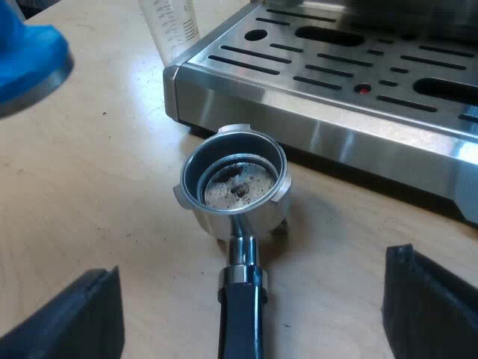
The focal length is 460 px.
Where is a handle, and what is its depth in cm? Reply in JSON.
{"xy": [241, 299], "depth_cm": 22.5}
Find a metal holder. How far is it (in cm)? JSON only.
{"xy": [240, 164], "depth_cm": 27.5}
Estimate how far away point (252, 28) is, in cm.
37.5
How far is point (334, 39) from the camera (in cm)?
35.1
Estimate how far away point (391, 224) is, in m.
0.284
